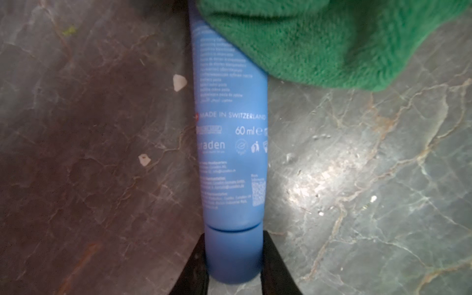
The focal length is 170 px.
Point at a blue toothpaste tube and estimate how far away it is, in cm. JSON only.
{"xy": [229, 142], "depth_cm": 7.2}
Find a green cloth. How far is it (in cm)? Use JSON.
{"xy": [332, 43], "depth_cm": 7.7}
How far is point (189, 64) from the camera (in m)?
0.095
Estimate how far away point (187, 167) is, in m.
0.101
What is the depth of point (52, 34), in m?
0.099
